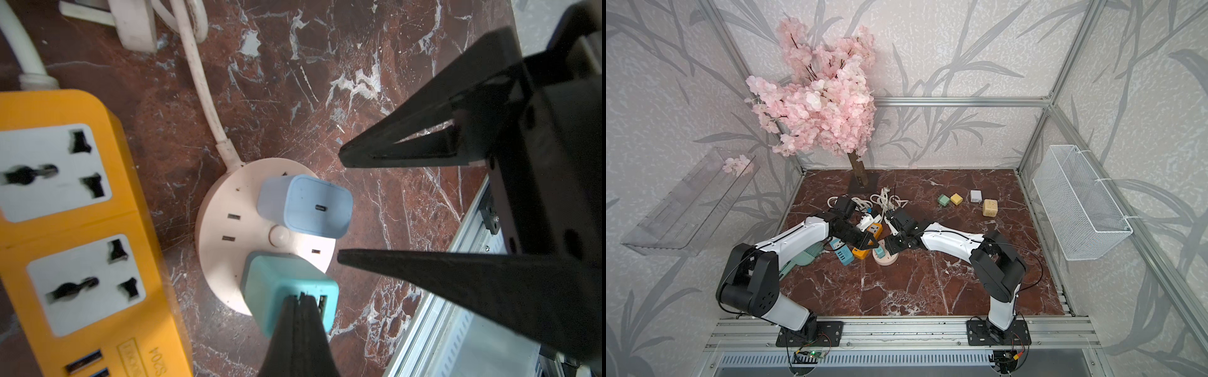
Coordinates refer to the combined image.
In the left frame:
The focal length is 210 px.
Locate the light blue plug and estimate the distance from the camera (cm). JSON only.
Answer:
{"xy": [305, 205], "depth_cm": 10.5}

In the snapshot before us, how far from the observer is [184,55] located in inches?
5.52

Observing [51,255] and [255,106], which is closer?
[51,255]

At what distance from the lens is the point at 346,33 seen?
210 mm

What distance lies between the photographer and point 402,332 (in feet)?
0.850

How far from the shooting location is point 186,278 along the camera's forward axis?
143 mm

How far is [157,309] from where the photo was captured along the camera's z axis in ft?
0.359

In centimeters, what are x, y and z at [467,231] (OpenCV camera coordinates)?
(27.1, 6.6, 33.9)

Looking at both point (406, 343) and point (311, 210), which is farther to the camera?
point (406, 343)

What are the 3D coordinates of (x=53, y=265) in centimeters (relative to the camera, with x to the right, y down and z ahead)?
(-10.6, 3.1, 9.0)

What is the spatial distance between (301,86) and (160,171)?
0.419 feet

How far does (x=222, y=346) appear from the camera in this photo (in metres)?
0.155

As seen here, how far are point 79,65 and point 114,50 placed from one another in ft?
0.062

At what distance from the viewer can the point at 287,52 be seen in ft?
0.584

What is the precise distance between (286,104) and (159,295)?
0.492 ft

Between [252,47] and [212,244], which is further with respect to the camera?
[252,47]

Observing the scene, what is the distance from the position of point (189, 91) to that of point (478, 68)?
15.6 centimetres

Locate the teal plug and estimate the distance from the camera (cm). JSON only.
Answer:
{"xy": [277, 284], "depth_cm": 9.5}

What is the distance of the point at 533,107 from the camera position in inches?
2.85
